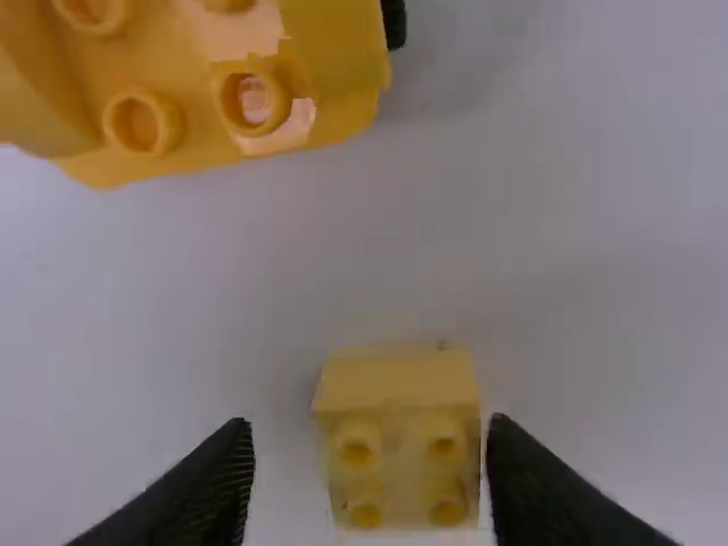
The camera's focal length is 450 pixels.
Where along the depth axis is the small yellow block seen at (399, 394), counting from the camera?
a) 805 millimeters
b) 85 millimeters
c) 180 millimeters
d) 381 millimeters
b)
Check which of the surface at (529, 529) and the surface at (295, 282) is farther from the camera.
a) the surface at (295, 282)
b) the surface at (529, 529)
a)
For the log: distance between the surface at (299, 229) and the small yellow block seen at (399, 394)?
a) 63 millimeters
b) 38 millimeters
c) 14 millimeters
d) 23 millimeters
b)
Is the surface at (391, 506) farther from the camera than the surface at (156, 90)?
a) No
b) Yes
b)
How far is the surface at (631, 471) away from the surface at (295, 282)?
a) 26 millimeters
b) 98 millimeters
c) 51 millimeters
b)
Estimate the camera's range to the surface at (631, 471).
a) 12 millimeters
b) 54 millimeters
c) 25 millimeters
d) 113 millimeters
d)
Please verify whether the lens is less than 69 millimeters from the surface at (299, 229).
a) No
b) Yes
a)
